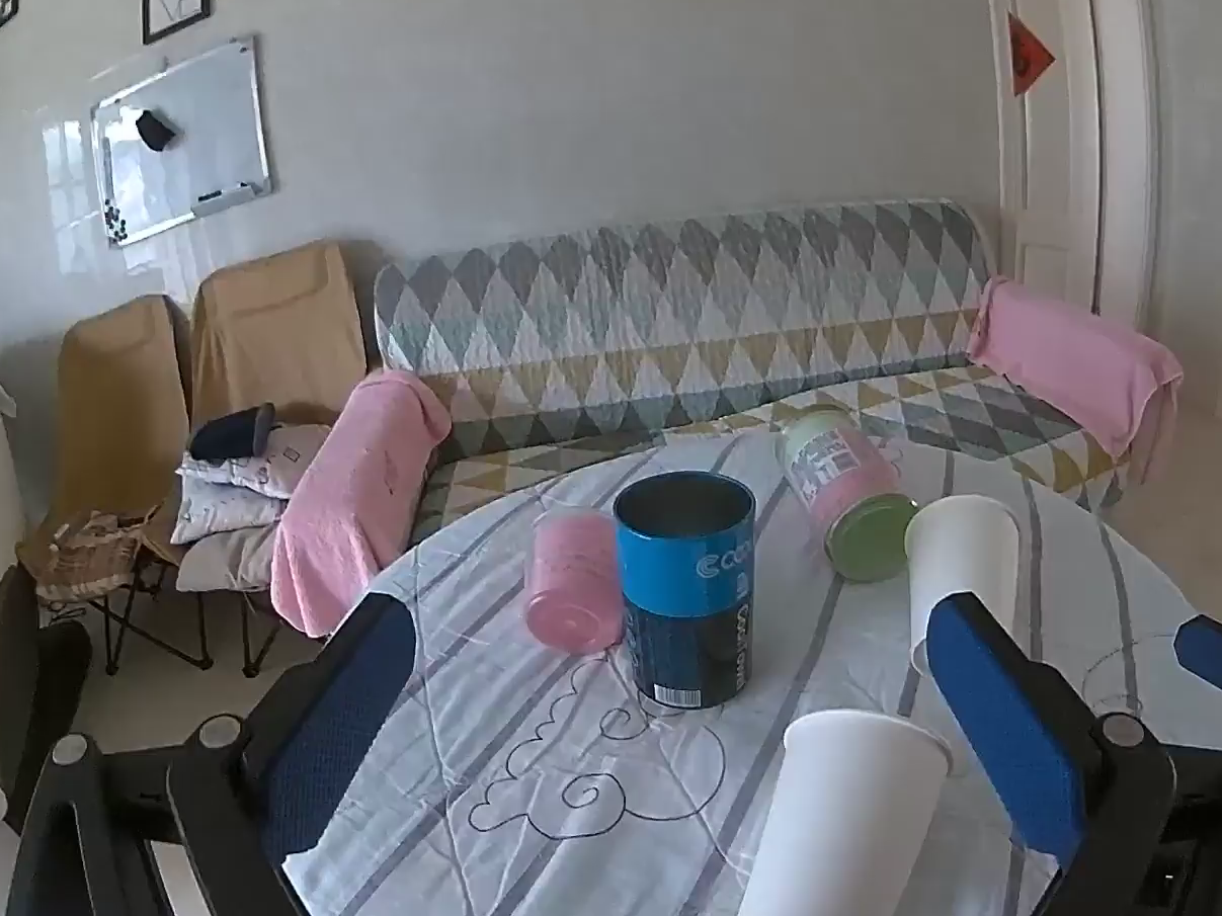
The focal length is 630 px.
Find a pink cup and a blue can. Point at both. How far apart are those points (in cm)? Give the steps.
Pink cup: at (570, 585), depth ~ 31.8 cm
Blue can: at (682, 526), depth ~ 27.3 cm
Offset across the image ~ 7.0 cm
Depth offset = 31.8 - 27.3 = 4.5 cm
Straight-line distance = sqrt(offset across the image**2 + depth offset**2) = sqrt(7.0**2 + 4.5**2) = 8.3 cm
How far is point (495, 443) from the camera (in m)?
1.34
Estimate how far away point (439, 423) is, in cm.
127.0
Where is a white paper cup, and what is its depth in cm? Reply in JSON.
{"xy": [863, 777], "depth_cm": 18.3}
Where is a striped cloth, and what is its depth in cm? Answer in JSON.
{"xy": [525, 878], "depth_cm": 20.4}
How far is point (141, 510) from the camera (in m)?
1.21
